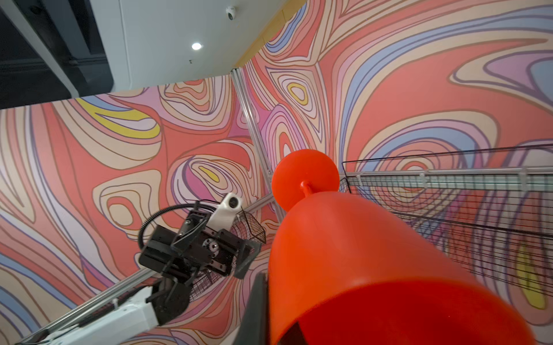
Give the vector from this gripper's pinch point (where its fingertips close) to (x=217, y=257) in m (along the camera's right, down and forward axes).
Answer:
(-0.089, 0.100, 0.270)

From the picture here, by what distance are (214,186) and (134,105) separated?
1.293ft

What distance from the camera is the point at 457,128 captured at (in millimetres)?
394

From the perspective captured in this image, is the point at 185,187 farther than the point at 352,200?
Yes

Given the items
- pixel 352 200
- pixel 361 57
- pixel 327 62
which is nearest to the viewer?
pixel 352 200

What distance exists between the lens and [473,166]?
0.393m

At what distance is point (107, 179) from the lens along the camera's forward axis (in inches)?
24.83

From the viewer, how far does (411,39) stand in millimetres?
408

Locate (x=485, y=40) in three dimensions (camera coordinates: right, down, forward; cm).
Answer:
(37.9, -21.2, 33.2)

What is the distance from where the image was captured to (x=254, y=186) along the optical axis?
92.4cm

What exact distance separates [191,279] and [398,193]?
21.50 inches

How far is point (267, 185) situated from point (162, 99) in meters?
0.558

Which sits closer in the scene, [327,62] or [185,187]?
[327,62]

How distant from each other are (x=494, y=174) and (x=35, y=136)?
1.079 m

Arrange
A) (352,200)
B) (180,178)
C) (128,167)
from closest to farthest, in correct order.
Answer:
(352,200) < (128,167) < (180,178)

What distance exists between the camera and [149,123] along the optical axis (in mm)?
700

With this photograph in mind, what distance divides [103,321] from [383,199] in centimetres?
68.5

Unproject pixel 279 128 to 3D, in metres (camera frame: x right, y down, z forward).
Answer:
(0.061, -0.170, 0.811)

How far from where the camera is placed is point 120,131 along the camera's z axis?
0.652 metres

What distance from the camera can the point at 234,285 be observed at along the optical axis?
0.855m

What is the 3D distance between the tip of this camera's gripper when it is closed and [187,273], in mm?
366

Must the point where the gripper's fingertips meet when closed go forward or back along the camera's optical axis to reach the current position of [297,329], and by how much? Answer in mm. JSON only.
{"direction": "back", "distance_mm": 34}

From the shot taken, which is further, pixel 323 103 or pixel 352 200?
pixel 323 103

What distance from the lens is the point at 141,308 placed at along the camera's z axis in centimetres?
34.9

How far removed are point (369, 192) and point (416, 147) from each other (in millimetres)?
174

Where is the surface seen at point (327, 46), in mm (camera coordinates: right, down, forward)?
(177, -336, 550)

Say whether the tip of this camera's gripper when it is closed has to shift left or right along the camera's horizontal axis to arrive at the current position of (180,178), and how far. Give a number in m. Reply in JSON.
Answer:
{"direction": "left", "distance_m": 0.326}
